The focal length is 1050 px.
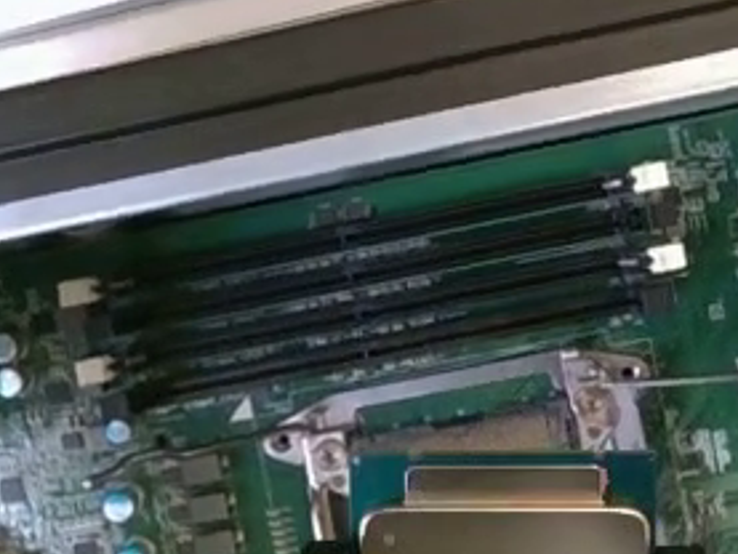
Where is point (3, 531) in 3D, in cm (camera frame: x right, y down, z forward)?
(-10.0, 7.0, 29.5)

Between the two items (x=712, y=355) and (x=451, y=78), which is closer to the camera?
(x=451, y=78)

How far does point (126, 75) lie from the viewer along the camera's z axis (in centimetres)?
13.1

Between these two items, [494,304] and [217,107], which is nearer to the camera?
[217,107]

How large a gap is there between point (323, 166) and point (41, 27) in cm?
21.6

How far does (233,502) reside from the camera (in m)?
0.287

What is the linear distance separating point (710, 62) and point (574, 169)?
151 mm

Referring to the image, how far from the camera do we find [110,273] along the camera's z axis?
288 millimetres

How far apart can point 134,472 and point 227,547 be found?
3.3 cm

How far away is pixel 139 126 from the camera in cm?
13.1

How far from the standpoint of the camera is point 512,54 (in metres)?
0.127

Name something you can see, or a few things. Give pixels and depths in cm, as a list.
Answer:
- green motherboard (57, 448): 29.3 cm

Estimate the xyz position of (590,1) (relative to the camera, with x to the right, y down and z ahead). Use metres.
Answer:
(0.027, -0.034, 0.125)

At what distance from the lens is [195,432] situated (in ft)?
0.948

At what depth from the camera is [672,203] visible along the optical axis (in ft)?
0.847

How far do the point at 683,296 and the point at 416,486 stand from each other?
6.01 inches

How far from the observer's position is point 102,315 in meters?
0.273

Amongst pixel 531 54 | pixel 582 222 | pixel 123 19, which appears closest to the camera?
pixel 531 54
